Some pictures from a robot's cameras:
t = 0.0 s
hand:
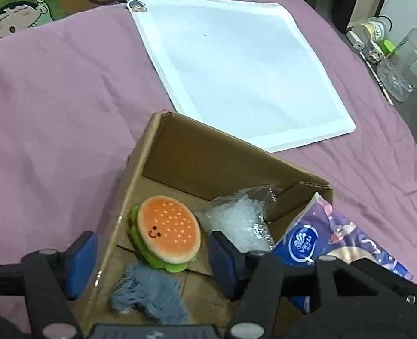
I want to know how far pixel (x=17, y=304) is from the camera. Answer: 19.3 cm
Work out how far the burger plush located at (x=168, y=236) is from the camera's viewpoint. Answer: 23.5 cm
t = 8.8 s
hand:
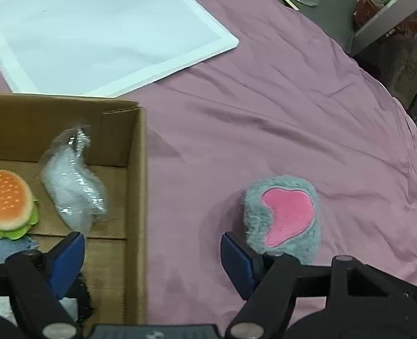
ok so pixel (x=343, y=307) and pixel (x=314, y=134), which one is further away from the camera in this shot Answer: pixel (x=314, y=134)
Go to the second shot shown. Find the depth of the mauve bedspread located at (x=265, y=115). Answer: 37.5 cm
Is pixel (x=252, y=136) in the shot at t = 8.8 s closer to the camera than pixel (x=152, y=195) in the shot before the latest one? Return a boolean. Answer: false
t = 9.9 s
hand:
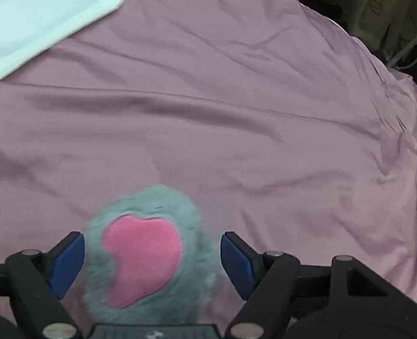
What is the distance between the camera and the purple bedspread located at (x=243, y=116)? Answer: 28.8 cm
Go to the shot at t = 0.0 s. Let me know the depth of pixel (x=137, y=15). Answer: 36.1 cm
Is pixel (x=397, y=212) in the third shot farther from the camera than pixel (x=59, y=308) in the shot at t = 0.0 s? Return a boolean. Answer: true
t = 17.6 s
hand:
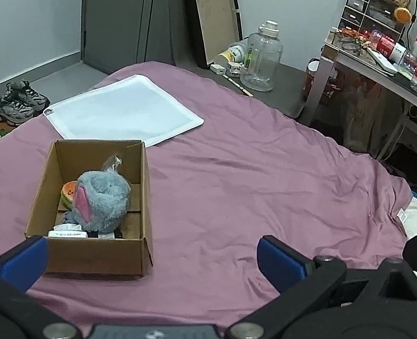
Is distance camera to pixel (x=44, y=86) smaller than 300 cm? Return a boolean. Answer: true
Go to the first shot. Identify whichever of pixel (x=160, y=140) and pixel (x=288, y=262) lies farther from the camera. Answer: pixel (x=160, y=140)
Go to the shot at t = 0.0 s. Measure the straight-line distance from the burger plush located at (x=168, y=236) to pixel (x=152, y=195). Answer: 5.8 cm
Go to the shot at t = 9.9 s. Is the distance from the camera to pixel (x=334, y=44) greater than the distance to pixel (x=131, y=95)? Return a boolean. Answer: true
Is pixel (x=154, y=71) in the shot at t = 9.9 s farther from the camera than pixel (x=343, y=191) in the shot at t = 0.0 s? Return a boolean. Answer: false
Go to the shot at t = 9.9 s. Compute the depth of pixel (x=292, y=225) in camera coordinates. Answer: 26.3 cm
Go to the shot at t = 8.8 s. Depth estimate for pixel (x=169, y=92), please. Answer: 34.1 cm
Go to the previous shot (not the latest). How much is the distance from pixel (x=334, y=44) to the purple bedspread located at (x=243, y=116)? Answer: 20.3 cm
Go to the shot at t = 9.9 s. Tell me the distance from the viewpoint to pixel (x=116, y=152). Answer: 24.0 cm
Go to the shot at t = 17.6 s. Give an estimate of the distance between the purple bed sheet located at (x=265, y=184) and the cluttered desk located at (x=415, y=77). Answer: 49.8 cm
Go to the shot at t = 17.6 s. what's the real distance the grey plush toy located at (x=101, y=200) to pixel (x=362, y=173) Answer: 62.6 cm
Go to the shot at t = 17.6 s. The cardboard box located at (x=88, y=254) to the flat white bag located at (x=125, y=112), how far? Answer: 42.1 cm
